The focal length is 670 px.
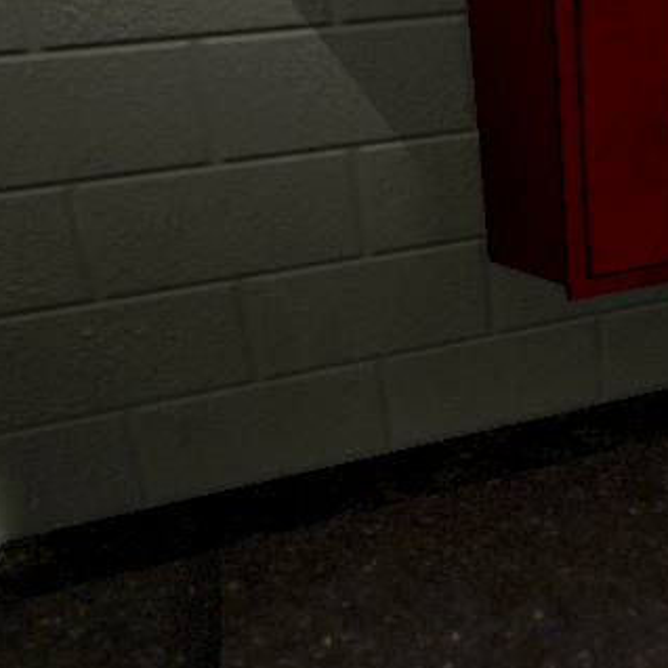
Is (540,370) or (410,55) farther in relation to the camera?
(540,370)

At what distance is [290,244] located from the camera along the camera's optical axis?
3.39 ft

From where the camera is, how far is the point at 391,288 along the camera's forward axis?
108cm

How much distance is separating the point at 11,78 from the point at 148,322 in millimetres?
361

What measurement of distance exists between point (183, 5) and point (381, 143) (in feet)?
1.07

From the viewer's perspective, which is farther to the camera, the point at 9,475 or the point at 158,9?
the point at 9,475

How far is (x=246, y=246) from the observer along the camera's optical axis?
40.3 inches

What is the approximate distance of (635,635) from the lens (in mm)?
647

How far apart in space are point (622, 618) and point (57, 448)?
32.0 inches

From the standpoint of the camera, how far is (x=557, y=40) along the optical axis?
29.3 inches

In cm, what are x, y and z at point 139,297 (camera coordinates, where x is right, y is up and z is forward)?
(-28, 5, 101)

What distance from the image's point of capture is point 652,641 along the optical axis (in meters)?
0.64

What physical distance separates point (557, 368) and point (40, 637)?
0.87 metres

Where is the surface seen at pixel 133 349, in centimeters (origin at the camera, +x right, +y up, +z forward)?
(-29, -2, 103)

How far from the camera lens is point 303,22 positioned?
3.16 ft

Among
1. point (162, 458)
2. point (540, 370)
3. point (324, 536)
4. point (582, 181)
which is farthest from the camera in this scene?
point (540, 370)

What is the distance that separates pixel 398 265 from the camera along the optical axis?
107 cm

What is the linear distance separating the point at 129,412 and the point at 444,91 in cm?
68

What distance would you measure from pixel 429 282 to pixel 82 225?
52 centimetres

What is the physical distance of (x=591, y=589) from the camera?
72cm

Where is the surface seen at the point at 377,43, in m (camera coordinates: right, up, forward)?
(0.07, 0.42, 0.99)

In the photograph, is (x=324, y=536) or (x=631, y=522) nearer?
(x=631, y=522)

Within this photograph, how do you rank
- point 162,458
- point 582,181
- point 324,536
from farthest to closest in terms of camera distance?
1. point 162,458
2. point 324,536
3. point 582,181
